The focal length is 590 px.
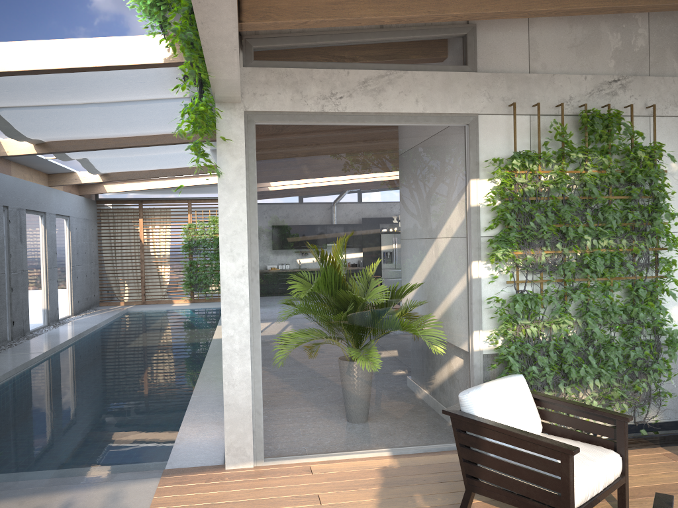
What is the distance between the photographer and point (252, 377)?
4.38m

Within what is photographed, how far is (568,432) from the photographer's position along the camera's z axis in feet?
12.3

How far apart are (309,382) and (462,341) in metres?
1.26

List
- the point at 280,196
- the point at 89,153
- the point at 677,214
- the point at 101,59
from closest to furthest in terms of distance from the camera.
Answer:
1. the point at 280,196
2. the point at 677,214
3. the point at 101,59
4. the point at 89,153

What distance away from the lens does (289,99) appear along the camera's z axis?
4378 mm

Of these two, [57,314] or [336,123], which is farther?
[57,314]

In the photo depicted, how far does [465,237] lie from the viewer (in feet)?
15.3

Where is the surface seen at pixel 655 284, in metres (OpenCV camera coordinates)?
(2.54, 0.24, 4.72)

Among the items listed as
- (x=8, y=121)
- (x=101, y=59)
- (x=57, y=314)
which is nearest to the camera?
(x=101, y=59)

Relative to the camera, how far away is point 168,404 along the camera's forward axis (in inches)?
256

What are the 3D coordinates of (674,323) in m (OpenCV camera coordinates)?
(2.68, 0.55, 4.68)

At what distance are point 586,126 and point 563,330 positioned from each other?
1619mm

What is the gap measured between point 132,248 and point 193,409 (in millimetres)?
12574

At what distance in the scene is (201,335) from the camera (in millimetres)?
11436

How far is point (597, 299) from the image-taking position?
4.70 meters

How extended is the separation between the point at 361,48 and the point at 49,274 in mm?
10762

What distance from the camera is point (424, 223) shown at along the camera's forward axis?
4.61m

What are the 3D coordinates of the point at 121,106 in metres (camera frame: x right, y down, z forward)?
(-2.89, -1.96, 7.80)

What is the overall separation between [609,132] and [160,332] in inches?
382

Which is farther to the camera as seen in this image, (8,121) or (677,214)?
(8,121)

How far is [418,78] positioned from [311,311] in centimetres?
198

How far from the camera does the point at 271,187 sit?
14.5ft

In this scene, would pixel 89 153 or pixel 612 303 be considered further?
pixel 89 153
